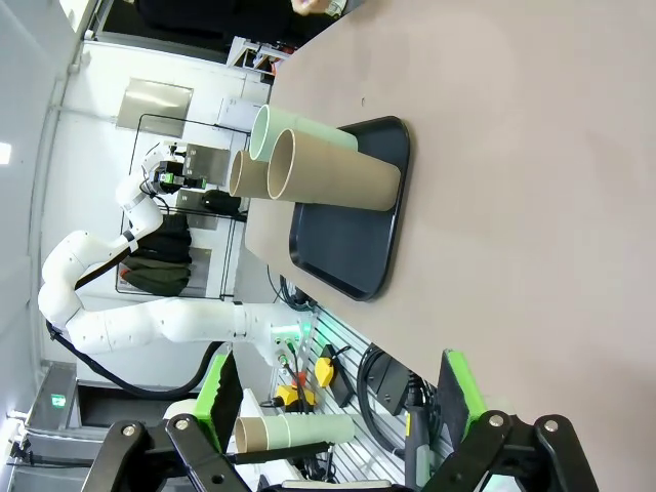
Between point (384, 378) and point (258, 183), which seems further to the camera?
point (384, 378)

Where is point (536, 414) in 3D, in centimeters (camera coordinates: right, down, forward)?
(18.0, 13.8, 27.0)

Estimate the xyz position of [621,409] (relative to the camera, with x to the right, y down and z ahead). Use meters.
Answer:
(0.221, 0.116, 0.202)

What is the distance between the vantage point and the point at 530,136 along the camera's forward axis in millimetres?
305

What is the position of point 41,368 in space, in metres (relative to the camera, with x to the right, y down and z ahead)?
(-3.507, 1.361, 3.390)

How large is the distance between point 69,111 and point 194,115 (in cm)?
150.3

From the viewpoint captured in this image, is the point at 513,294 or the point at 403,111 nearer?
the point at 513,294

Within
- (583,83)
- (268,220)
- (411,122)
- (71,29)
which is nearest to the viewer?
(583,83)

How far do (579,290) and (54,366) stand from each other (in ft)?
16.617

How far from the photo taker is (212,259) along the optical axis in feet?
14.118

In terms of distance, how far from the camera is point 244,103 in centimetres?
383.6

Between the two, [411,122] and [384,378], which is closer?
[411,122]

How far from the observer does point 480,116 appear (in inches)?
14.31

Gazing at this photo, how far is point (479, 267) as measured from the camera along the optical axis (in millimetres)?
354

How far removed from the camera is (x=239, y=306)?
98.1cm

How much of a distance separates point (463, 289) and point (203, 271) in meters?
4.246

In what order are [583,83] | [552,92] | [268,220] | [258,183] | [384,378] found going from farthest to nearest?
[268,220]
[384,378]
[258,183]
[552,92]
[583,83]

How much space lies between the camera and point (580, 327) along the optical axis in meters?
0.249

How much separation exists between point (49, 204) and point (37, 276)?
84.7cm

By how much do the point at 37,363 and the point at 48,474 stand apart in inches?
61.69

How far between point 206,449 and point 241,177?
0.569m

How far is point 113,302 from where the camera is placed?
3826 millimetres

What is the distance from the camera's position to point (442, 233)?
1.327 ft
